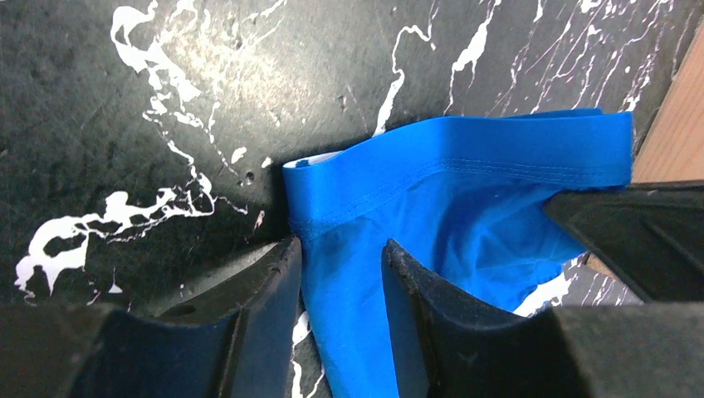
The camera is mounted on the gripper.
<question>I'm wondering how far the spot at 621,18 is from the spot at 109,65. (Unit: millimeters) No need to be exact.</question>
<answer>301 mm</answer>
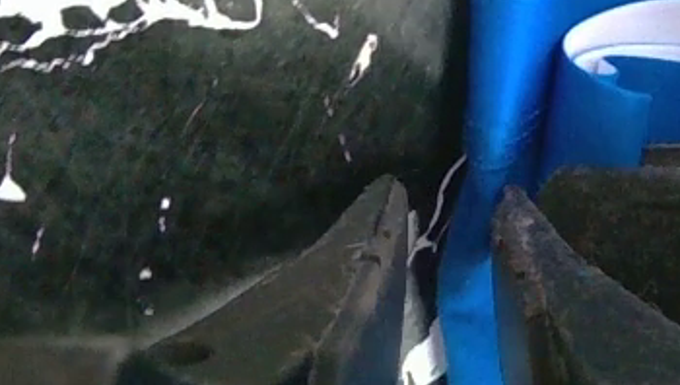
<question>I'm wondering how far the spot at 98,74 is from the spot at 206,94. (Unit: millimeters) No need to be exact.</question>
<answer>16 mm</answer>
